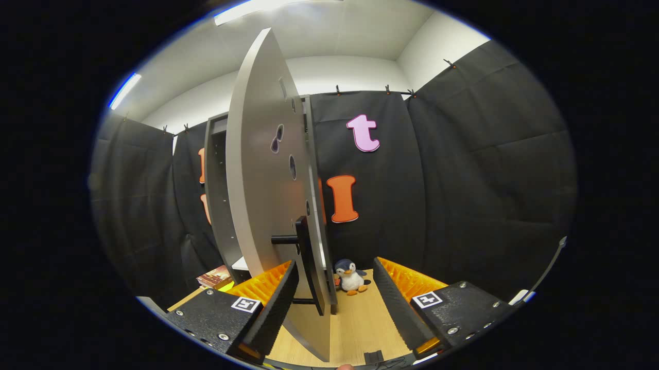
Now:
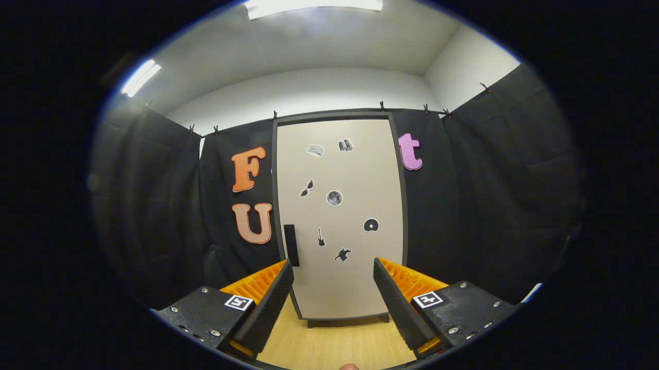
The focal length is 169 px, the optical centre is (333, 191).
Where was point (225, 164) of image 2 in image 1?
[194, 158]
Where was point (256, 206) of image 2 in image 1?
hidden
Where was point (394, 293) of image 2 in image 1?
on the gripper
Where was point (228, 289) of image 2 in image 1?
on the gripper
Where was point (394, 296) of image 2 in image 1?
on the gripper
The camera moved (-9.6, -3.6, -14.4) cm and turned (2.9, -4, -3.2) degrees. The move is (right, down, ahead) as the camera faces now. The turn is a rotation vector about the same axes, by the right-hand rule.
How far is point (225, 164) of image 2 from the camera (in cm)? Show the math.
Same point in image 1: (194, 158)
Lens distortion: too large to triangulate
Estimated depth ≈ 107.0 cm
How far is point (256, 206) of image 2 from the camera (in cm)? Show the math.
Same point in image 1: hidden, so can't triangulate
Estimated depth ≈ 102.8 cm
